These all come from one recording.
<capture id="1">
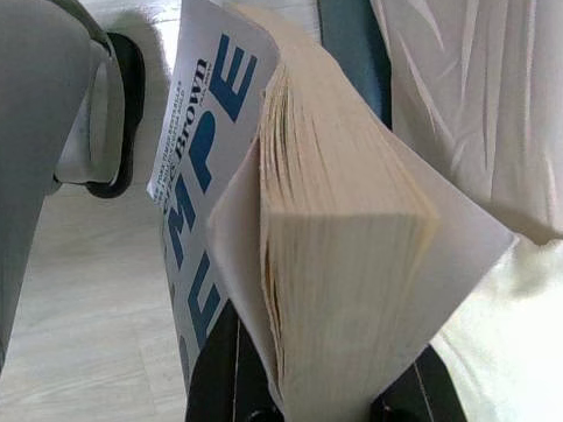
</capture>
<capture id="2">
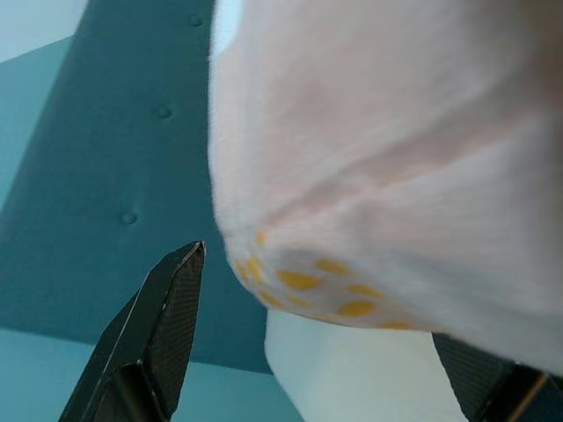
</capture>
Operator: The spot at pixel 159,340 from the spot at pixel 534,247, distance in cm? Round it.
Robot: Around 9 cm
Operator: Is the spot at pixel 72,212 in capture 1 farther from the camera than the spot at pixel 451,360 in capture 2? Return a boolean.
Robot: True
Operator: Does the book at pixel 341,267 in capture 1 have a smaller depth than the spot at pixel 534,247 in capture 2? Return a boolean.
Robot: True
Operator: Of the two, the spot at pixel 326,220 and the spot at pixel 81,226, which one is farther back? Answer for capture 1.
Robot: The spot at pixel 81,226
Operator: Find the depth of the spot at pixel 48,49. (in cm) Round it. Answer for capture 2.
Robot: Around 82 cm
